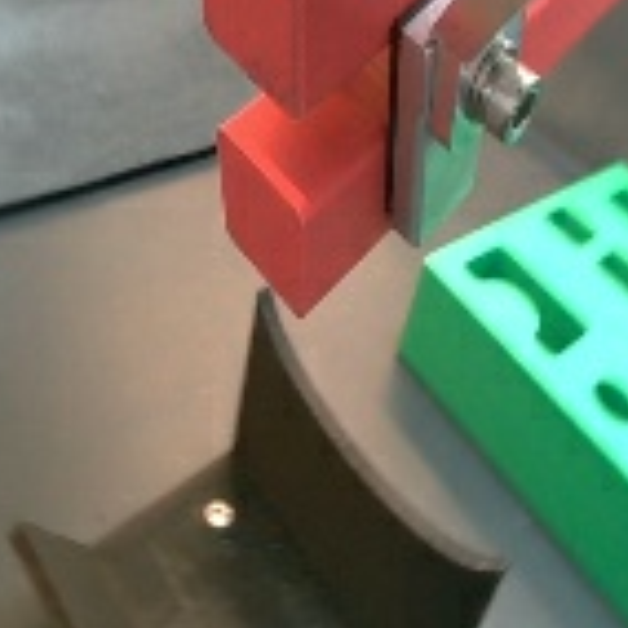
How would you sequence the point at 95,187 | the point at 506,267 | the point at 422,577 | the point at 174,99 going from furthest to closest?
the point at 174,99 → the point at 95,187 → the point at 506,267 → the point at 422,577

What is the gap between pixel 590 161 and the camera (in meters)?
0.59

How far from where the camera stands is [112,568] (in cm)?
26.5

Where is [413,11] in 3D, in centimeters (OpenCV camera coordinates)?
(1.8, -4.0, 12.0)

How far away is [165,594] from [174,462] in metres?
0.06

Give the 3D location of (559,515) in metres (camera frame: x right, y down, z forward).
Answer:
(0.118, 0.072, 0.329)

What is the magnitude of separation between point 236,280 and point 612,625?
0.23m

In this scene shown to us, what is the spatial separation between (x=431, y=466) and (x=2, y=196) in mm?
251

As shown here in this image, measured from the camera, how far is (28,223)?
0.38 metres

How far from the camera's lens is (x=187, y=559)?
27.5 centimetres

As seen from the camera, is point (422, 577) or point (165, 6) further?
point (165, 6)

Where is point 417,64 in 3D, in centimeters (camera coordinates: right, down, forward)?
(1.8, -3.3, 12.1)

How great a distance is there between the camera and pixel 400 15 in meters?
0.12

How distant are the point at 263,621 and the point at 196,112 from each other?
0.897 feet

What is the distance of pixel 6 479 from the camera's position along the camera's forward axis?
0.28 m

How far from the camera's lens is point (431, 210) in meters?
0.14

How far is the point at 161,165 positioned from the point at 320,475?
234 millimetres

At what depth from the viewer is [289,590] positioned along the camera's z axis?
10.89 inches

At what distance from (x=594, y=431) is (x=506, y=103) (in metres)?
0.22

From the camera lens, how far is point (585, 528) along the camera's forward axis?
319 millimetres

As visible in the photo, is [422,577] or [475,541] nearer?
[422,577]

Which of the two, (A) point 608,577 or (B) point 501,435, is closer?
(A) point 608,577

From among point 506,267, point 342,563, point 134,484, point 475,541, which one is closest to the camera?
point 342,563
